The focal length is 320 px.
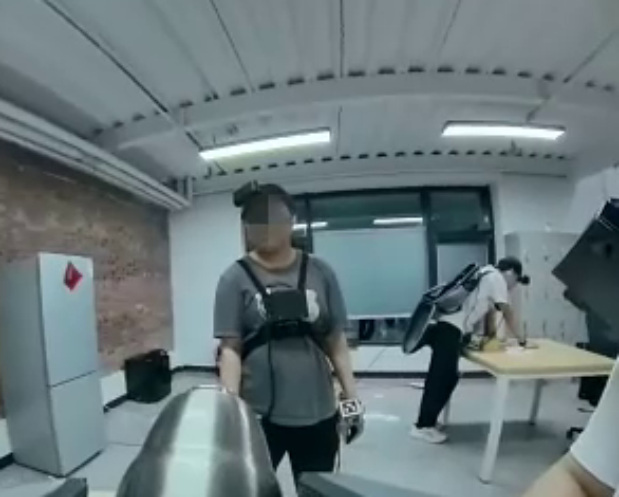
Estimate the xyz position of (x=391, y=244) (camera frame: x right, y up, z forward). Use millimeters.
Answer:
(1050, 67, 4362)

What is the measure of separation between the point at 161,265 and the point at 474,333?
339.1 centimetres

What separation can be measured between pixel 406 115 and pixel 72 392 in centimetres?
349.2

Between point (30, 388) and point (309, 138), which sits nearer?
point (30, 388)

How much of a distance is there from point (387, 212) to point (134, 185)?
3094 mm

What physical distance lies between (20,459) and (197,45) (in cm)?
295.0

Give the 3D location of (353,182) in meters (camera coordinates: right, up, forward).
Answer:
(0.564, 0.818, 4.295)

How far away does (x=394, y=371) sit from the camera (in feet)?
13.124

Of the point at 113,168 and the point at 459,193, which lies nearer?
the point at 113,168

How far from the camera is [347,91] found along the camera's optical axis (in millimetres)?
2428

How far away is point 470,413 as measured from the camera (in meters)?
2.759

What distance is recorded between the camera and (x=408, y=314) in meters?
4.249

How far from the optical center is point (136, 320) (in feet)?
9.908

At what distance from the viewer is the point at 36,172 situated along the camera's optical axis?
188.3cm

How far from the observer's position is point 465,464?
1860mm

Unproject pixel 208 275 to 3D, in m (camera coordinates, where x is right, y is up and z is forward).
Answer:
(-1.282, -0.330, 3.999)

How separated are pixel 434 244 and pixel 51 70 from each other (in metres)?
4.307

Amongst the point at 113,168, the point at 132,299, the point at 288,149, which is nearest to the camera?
the point at 113,168

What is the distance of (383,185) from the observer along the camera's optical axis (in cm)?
433.1

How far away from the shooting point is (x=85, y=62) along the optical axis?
64.36 inches

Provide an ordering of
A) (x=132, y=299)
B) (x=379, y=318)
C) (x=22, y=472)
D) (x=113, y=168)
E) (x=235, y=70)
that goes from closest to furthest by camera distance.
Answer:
(x=22, y=472)
(x=235, y=70)
(x=113, y=168)
(x=132, y=299)
(x=379, y=318)

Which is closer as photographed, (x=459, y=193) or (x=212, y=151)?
(x=212, y=151)

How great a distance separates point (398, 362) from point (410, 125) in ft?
8.714
